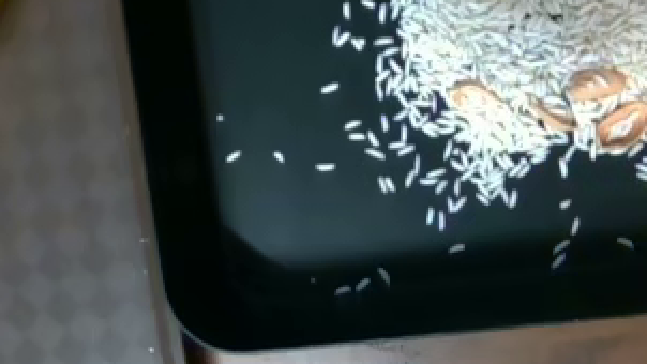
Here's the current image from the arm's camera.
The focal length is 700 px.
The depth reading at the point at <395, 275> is 25.6 cm.
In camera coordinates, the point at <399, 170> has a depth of 25.3 cm.
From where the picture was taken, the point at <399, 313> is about 24.8 cm away.
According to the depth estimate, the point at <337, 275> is 25.9 cm from the camera.
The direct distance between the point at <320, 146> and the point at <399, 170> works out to 3.0 cm.
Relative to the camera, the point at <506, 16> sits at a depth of 24.5 cm.
